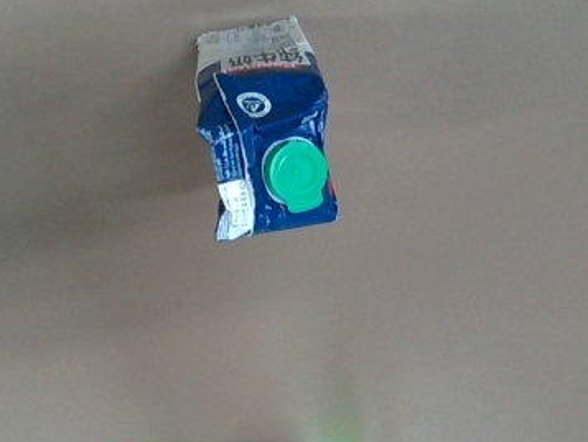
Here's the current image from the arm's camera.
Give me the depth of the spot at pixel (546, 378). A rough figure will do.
67 cm

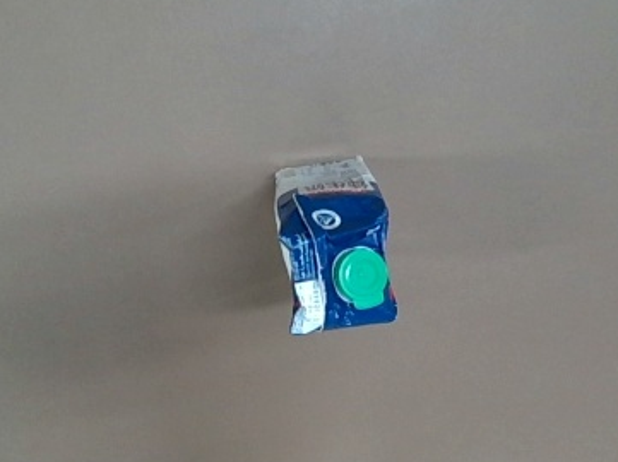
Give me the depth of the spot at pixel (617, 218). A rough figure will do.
60 cm

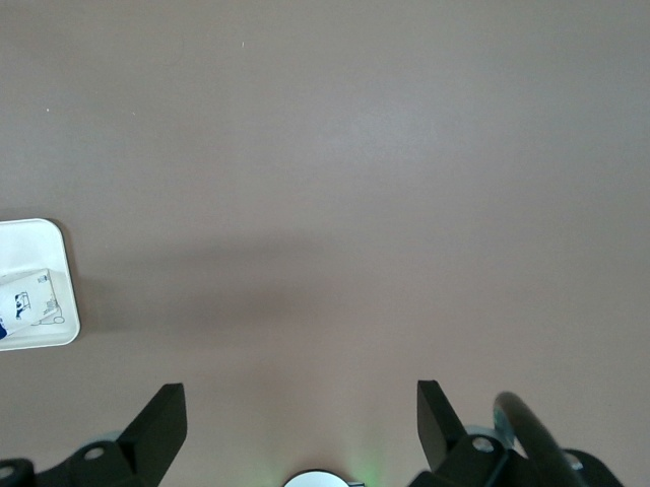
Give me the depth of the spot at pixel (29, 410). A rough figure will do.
70 cm

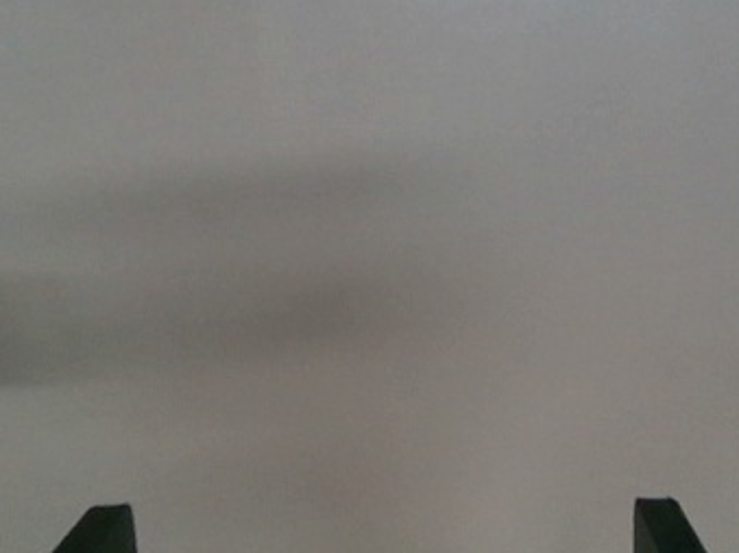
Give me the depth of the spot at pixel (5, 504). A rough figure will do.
73 cm

